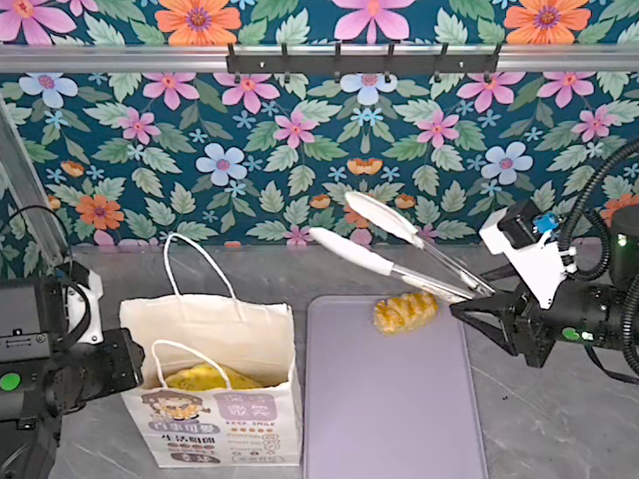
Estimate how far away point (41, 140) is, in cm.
108.0
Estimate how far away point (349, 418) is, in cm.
99.3
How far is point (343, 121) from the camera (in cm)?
105.5
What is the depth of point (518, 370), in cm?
105.6
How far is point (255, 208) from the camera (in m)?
1.20
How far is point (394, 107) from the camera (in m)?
1.04
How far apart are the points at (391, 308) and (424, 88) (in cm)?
36.1
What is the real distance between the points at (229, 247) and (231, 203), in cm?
11.0
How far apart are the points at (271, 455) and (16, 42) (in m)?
0.71
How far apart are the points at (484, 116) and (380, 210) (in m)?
0.48
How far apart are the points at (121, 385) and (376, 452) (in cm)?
43.0
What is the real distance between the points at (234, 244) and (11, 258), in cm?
40.1
